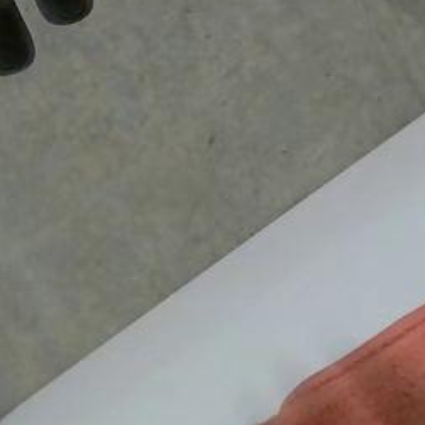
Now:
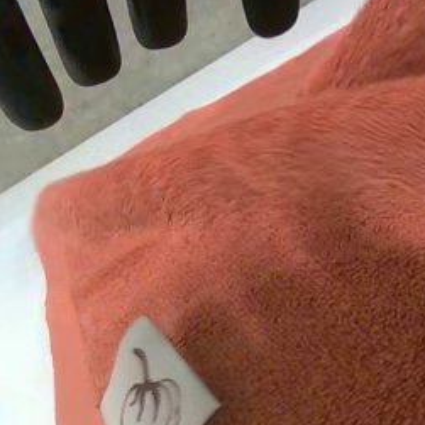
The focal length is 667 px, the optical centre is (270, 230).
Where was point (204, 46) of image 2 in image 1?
[311, 172]
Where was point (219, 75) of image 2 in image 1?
[335, 202]
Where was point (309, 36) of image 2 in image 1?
out of view
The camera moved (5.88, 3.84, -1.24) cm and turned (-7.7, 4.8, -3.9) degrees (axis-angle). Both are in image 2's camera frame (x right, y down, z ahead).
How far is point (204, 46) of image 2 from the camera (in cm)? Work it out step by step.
Same point in image 1: (311, 172)
Lens distortion: small
Without the rotation = (311, 172) rotated by (7.7, -4.8, 3.9) degrees = (262, 81)
Parallax in x = 262 - 204 = 58 px
Pixels from centre = 262 - 270 = -8 px
Depth = (focal length * move right - pixels from centre * move ahead) / parallax = (667 * 5.88 - (-8) * (-1.24)) / 58 = (3921.96 - 9.92) / 58 = 3912.04 / 58 = 67.4 cm
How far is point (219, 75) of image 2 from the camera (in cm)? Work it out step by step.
Same point in image 1: (335, 202)
Lens distortion: small
Without the rotation = (335, 202) rotated by (7.7, -4.8, 3.9) degrees = (284, 114)
Parallax in x = 284 - 219 = 65 px
Pixels from centre = 284 - 270 = 14 px
Depth = (focal length * move right - pixels from centre * move ahead) / parallax = (667 * 5.88 - 14 * (-1.24)) / 65 = (3921.96 - (-17.36)) / 65 = 3939.32 / 65 = 60.6 cm
